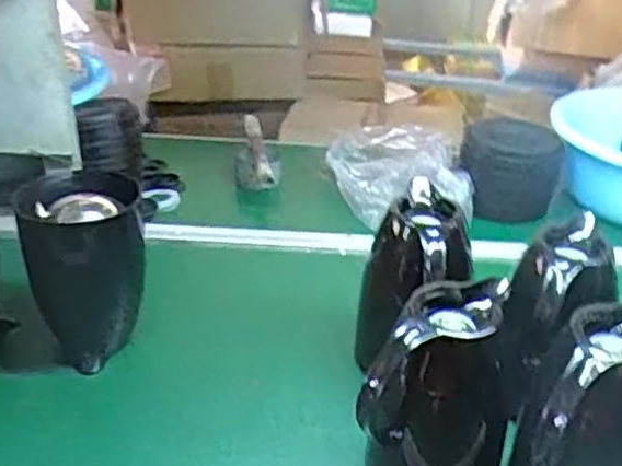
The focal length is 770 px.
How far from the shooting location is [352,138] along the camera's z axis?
130.2cm

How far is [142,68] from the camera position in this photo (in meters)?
1.725

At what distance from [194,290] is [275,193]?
0.224 meters

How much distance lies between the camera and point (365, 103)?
2.001m

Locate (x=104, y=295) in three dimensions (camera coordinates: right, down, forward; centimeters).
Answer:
(-23.6, 7.2, 90.2)

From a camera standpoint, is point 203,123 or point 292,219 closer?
point 292,219

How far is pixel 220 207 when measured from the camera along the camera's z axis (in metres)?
1.238

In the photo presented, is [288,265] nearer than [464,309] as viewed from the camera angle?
No

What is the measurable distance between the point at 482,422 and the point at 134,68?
4.270 ft

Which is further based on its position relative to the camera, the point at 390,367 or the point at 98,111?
the point at 98,111

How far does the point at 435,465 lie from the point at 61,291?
0.470m

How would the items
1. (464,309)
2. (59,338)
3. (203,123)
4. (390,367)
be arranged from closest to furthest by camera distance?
1. (390,367)
2. (464,309)
3. (59,338)
4. (203,123)

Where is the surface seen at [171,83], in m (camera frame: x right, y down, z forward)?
(-0.305, -0.328, 1.718)

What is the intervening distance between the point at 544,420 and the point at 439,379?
0.115 metres

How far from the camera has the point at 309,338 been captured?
103.2cm

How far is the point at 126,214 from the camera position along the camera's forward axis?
80.1 cm

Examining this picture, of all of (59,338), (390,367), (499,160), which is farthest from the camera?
(499,160)

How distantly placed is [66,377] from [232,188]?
1.455 feet

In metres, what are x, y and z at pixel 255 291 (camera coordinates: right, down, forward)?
(-0.080, 0.085, 1.132)

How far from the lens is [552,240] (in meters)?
0.778

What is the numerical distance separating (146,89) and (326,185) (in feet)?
2.262

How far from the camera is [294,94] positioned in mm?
1845

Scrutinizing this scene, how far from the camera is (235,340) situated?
1.044 metres
